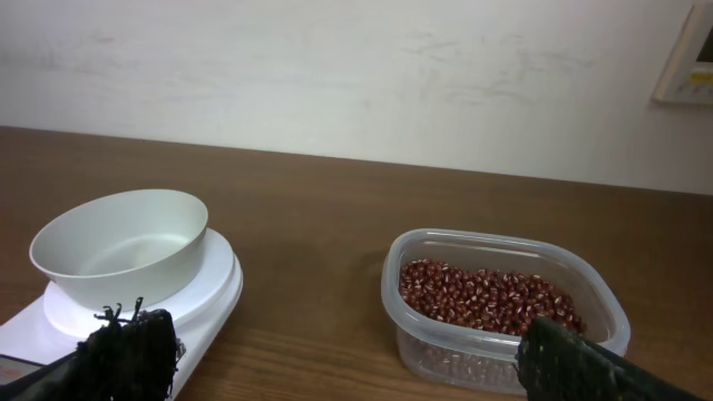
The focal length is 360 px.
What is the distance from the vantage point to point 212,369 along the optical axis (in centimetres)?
27.2

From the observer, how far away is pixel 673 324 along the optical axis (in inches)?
13.00

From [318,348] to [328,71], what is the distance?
428 mm

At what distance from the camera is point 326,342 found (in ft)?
0.977

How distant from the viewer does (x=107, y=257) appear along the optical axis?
312mm

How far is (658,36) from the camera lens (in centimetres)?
48.3

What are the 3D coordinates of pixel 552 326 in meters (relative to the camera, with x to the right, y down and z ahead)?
(0.046, 0.029, 0.083)

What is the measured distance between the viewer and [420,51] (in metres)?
0.540

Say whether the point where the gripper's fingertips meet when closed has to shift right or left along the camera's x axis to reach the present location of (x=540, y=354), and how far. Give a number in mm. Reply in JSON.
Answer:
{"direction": "right", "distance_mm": 44}

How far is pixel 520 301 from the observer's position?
0.275 metres

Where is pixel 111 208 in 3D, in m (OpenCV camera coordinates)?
(-0.213, 0.008, 0.316)

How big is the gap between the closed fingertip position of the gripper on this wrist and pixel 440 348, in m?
0.153

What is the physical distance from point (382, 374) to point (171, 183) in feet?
1.367

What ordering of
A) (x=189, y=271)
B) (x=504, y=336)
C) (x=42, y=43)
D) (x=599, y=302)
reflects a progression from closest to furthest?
(x=504, y=336), (x=599, y=302), (x=189, y=271), (x=42, y=43)

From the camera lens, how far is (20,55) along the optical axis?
638 millimetres

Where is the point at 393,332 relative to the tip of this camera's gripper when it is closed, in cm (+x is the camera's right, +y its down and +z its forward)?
(3.5, 7.9, 21.5)

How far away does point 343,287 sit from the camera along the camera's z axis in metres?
0.356

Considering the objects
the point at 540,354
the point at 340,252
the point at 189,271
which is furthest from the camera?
the point at 340,252

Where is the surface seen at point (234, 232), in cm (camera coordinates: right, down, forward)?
(-14.1, 3.8, 42.7)

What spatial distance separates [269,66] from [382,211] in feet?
1.005

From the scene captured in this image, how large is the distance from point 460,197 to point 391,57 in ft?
0.776

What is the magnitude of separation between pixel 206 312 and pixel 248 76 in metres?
0.432

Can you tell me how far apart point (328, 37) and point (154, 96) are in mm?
333

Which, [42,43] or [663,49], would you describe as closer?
[663,49]

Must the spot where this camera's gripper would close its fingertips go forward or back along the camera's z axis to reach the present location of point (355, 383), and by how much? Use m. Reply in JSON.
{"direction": "forward", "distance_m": 0.172}

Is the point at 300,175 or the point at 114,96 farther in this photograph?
the point at 114,96

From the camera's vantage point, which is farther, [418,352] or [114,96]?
[114,96]
